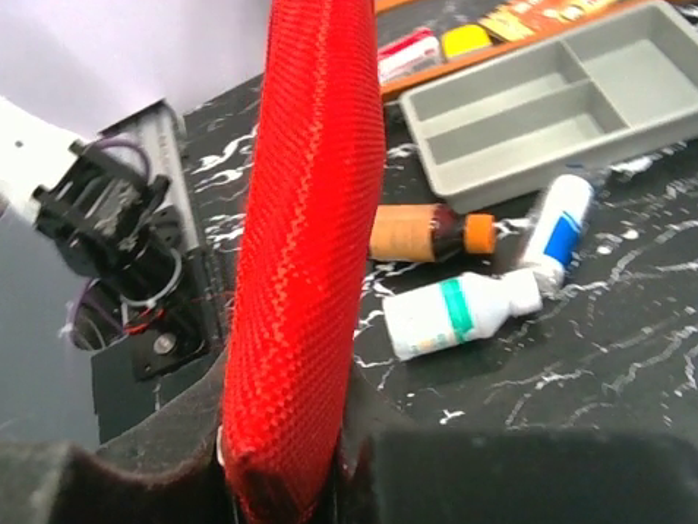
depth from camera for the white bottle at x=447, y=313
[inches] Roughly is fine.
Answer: 15 inches
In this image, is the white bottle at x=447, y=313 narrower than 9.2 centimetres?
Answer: Yes
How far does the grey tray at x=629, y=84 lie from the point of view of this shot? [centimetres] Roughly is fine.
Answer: 49 centimetres
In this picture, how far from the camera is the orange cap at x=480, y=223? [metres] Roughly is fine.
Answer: 0.41 metres
